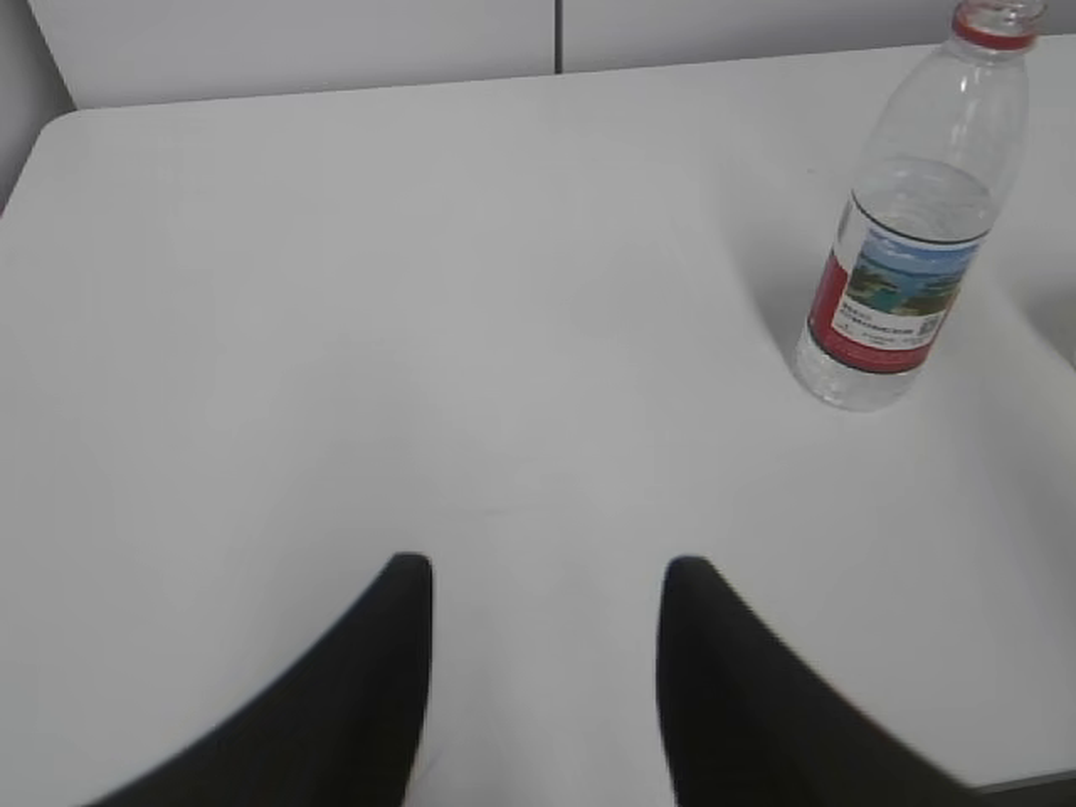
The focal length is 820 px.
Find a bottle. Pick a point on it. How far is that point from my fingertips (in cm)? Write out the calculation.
Where the fingertips would meet: at (556, 619), depth ~ 12.0 cm
Bottle: at (908, 219), depth ~ 35.8 cm
Ahead = object depth - fingertip depth = 35.8 - 12.0 = 23.8 cm
Right of the fingertips ~ 15.7 cm
Down from the fingertips ~ -10.3 cm
Distance = sqrt(ahead**2 + right**2 + down**2) = sqrt(23.8**2 + 15.7**2 + (-10.3)**2) = 30.3 cm
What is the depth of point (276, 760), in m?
0.070
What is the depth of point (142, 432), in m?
0.443
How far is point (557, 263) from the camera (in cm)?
53.2
